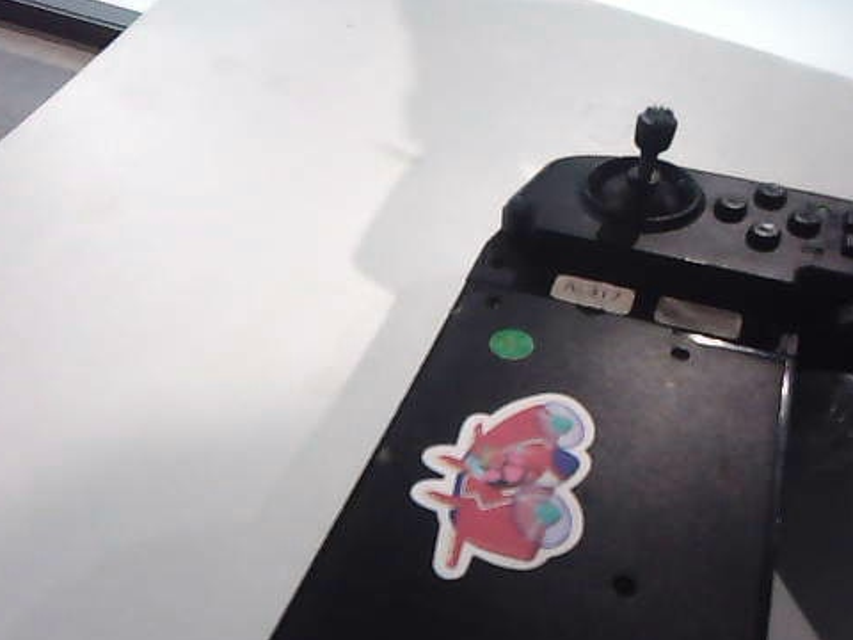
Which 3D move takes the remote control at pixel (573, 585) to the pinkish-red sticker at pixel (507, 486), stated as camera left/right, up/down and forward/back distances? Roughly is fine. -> Left: 11 mm / up: 17 mm / forward: 15 mm
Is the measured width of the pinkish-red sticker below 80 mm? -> Yes
